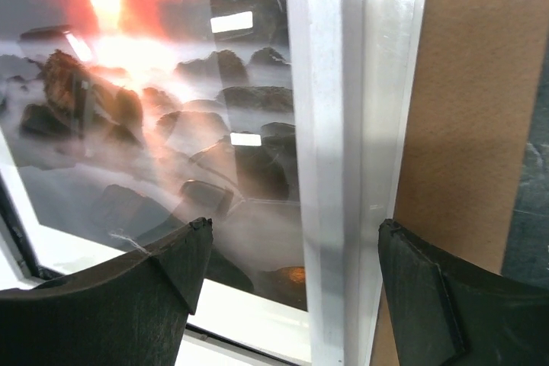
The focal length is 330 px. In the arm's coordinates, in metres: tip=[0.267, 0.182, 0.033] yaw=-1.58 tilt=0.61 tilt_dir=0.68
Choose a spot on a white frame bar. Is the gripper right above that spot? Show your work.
White frame bar: pixel (353, 37)
Spot straight below the gripper: (296, 221)
Gap right in the picture ≈ 0.021 m
Gap up in the picture ≈ 0.077 m
Picture right, in the arm's axes = (cos(yaw), sin(yaw)) = (cos(-1.58), sin(-1.58)) = (-0.009, -1.000)
Picture up, in the arm's axes = (-sin(yaw), cos(yaw)) = (1.000, -0.009)
Move = gap right × picture right + gap up × picture up = 0.021 × (-0.009, -1.000) + 0.077 × (1.000, -0.009) = (0.077, -0.022) m
Target = tip + move = (0.267, 0.182) + (0.077, -0.022) = (0.344, 0.160) m
Distance to move = √(0.077² + (-0.022)²) = 0.080 m
Lined up (within 0.02 m)? 0.080 ≥ 0.02, so no
